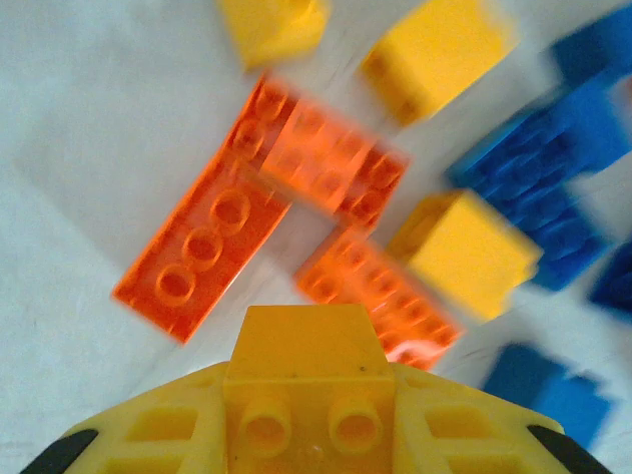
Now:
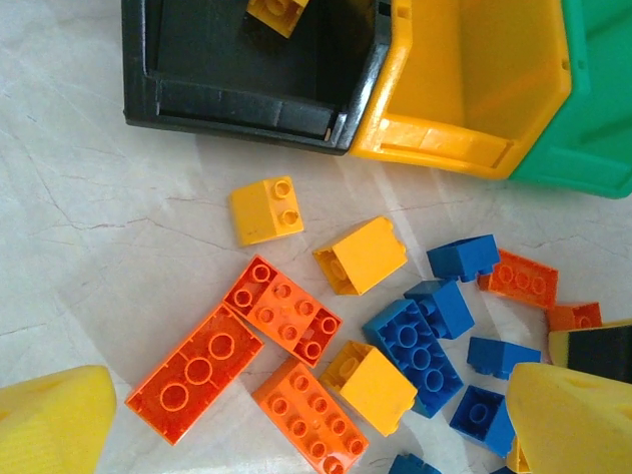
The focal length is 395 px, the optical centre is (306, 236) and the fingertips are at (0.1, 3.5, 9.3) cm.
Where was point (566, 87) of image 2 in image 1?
out of view
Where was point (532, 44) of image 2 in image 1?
out of view
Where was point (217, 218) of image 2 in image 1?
[205, 34]
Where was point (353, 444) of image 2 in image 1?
[437, 333]
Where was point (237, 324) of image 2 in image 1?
[248, 179]
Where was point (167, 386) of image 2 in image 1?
[164, 271]
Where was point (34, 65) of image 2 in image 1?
out of view
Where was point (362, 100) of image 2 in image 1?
out of view
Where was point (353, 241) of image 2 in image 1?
[413, 24]
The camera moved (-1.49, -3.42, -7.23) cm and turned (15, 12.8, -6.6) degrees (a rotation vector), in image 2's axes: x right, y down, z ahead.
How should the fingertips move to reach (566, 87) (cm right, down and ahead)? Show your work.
Match in image 1: out of view, so can't triangulate
Depth ~ 22.9 cm
Right of the camera ~ 15.3 cm
Down from the camera ~ -8.8 cm
Offset = (right, down, depth) - fingertips = (15.3, -8.8, 22.9) - (0.1, 3.5, 9.3) = (15.2, -12.3, 13.6) cm
Would the fingertips close on that exact spot? no
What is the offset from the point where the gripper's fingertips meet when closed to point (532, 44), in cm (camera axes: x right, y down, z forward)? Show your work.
Match in image 1: out of view, so can't triangulate
Depth ~ 24.5 cm
Right of the camera ~ 14.2 cm
Down from the camera ~ -12.1 cm
Offset = (right, down, depth) - fingertips = (14.2, -12.1, 24.5) - (0.1, 3.5, 9.3) = (14.1, -15.6, 15.2) cm
Would the fingertips close on that exact spot? no
